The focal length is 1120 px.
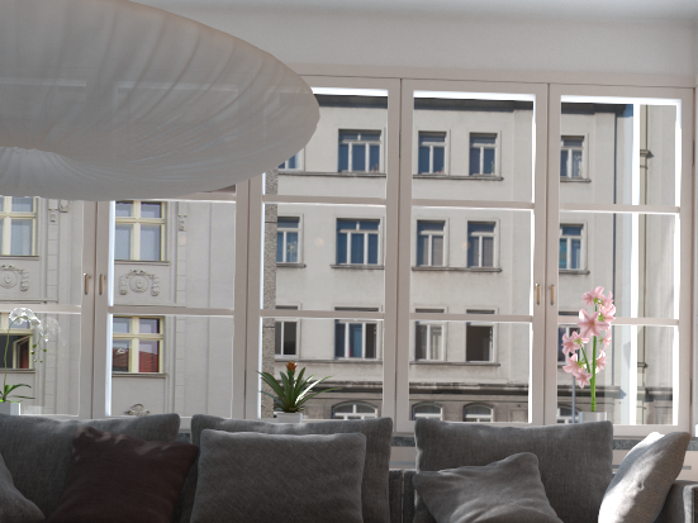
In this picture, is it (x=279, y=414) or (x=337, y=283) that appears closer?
(x=279, y=414)

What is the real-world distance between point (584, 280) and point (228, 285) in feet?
62.6

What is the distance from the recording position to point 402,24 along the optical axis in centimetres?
543

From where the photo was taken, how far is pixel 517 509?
403cm

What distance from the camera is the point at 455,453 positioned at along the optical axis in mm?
4426

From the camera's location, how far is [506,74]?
17.6 ft

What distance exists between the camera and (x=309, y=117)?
2.91 m

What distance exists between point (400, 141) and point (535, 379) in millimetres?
1269

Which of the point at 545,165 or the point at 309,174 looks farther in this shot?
the point at 309,174

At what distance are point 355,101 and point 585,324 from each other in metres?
58.3

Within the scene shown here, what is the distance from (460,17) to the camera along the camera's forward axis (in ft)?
17.8

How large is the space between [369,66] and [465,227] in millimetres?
55016

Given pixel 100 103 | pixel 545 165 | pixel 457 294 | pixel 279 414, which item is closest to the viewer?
pixel 100 103

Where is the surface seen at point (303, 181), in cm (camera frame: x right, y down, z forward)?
(-240, -424, 6278)

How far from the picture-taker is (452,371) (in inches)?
2323

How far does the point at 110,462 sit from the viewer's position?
4351mm

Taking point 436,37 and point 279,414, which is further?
point 436,37

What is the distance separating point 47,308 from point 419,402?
54615mm

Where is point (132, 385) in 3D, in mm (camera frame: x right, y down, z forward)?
(-11678, 6776, 61888)

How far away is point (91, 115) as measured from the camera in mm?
2572

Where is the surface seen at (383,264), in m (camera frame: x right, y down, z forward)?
(1.86, 0.16, 61.03)

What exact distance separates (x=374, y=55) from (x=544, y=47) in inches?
31.3

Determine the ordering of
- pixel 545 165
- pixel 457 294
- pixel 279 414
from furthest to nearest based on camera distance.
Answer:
pixel 457 294 > pixel 545 165 > pixel 279 414
